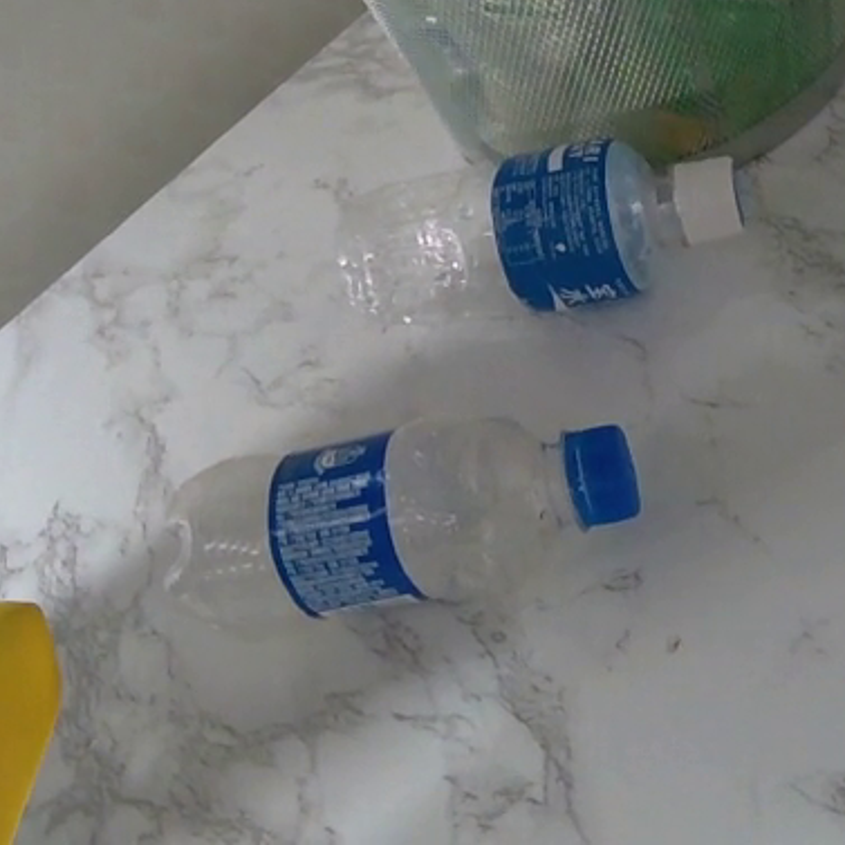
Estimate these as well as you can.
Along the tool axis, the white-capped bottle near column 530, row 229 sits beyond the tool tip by 24.4 cm.
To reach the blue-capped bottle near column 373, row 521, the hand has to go left.
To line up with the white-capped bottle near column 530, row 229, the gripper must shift right.
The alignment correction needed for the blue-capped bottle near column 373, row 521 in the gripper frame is 3.6 cm left and 9.6 cm down.
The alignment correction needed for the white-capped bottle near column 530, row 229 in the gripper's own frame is 1.4 cm right and 3.7 cm down.
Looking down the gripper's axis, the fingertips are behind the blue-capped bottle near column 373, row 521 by 14.6 cm.
